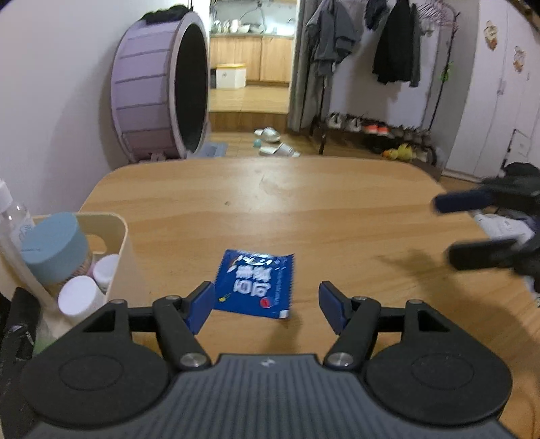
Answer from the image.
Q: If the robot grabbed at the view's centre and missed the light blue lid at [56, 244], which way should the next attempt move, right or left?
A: left
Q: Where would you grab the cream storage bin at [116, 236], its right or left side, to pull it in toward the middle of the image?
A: right
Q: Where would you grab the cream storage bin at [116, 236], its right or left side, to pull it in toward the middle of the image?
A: right
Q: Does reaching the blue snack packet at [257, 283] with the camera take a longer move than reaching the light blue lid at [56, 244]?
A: yes
